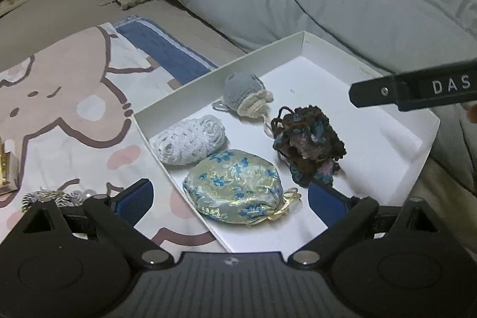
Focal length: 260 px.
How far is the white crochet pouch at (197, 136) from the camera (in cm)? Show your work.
True span ≈ 7.9 cm
Opposite edges: (158, 158), (222, 123)
Apparent span = sqrt((222 - 158)^2 + (158 - 123)^2) = 73 px
Distance = focal length * true span / apparent span = 260 * 7.9 / 73 = 28.1 cm
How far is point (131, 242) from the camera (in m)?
0.07
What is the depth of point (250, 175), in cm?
24.4
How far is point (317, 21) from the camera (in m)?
0.40
